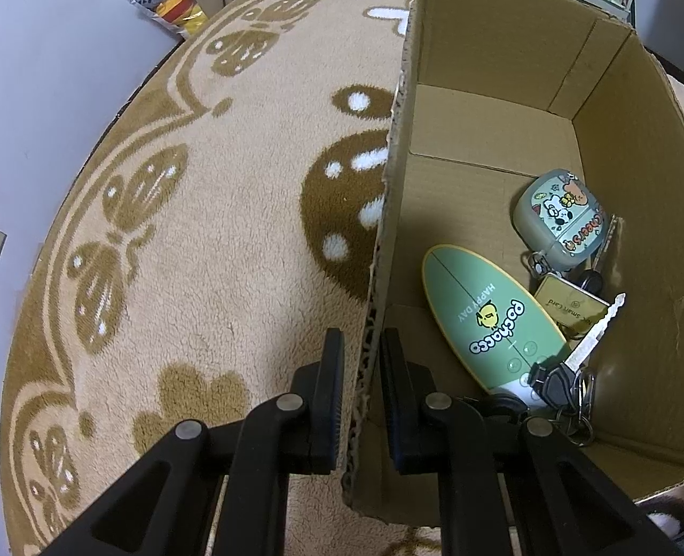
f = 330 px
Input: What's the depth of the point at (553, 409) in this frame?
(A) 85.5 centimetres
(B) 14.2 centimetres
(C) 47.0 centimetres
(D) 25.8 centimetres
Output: B
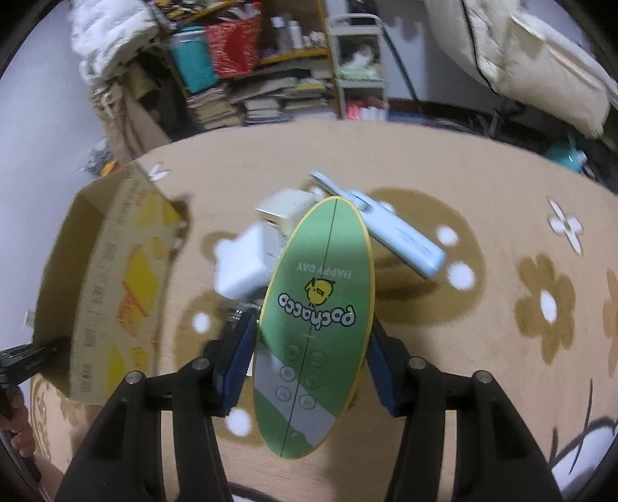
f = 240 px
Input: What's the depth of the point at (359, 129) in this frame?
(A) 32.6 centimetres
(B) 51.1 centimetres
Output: A
